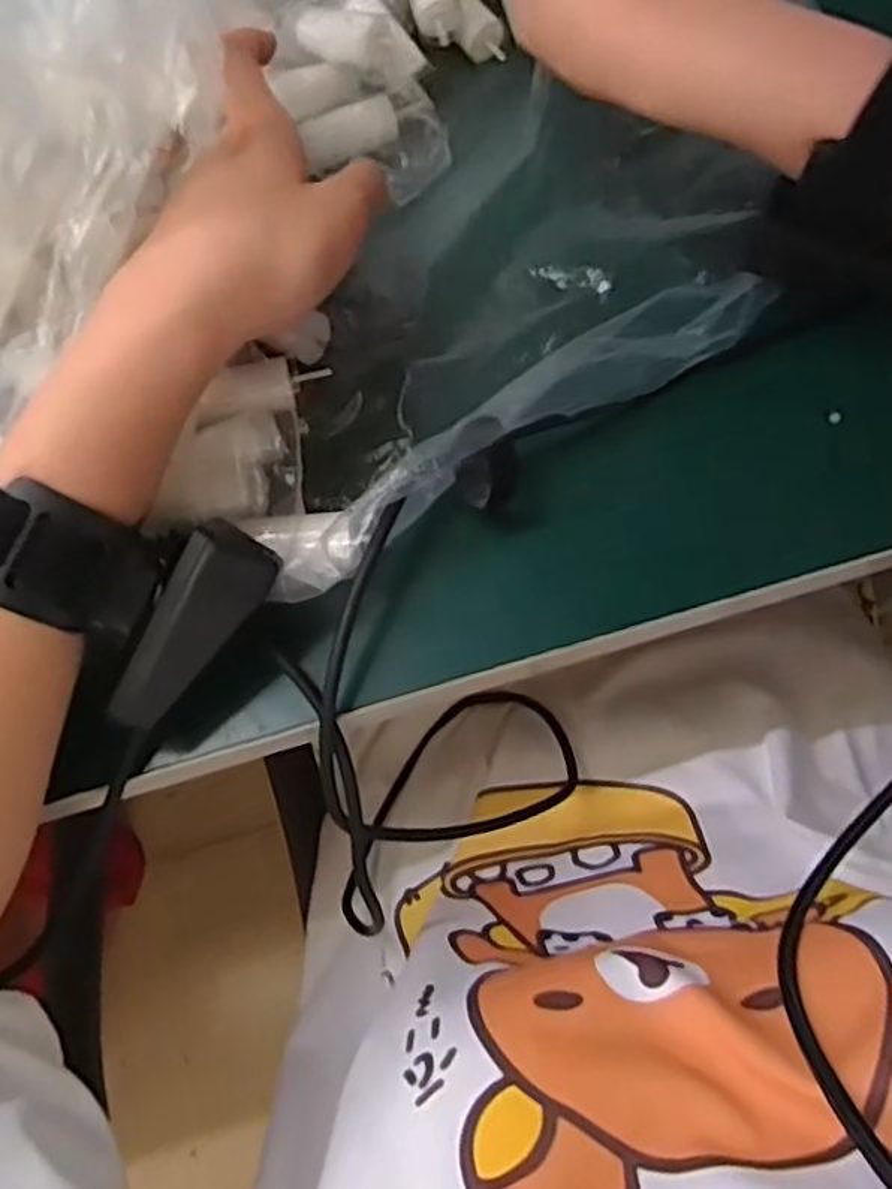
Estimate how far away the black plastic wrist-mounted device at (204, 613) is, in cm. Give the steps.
Edges: (245, 533), (142, 731)
Real size ≈ 7.3 cm
Apparent size = √((245 - 142)² + (731 - 533)²) = 223 px
Focal length ≈ 890 px
Distance from the camera = focal length × real size / apparent size = 890 × 7.3 / 223 = 29.1 cm
